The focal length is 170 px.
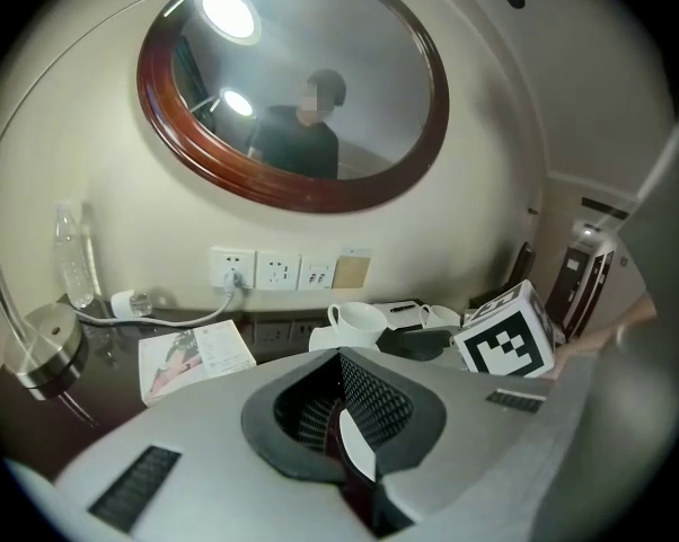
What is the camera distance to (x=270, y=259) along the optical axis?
34.3 centimetres

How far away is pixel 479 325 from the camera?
11.1 centimetres

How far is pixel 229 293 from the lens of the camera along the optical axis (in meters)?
0.303

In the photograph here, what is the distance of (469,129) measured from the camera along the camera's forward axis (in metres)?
0.435

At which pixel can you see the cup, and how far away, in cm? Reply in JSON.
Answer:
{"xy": [356, 319], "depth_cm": 30.9}

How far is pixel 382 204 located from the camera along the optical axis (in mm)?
416

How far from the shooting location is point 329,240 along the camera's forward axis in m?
0.393

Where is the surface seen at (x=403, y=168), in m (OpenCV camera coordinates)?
(0.165, -0.263, 0.378)

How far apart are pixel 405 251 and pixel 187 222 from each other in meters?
0.565

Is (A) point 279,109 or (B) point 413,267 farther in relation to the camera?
(B) point 413,267

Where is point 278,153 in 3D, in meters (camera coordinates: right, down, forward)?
(-0.113, -0.215, 0.260)

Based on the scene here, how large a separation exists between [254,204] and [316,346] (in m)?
0.296

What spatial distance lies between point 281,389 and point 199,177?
0.358m

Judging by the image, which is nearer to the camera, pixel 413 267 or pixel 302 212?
pixel 302 212

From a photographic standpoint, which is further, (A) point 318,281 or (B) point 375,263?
(B) point 375,263

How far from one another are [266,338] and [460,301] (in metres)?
1.059

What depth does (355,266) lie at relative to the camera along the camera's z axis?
0.454 meters

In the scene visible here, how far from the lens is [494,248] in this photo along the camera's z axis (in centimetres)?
91.5
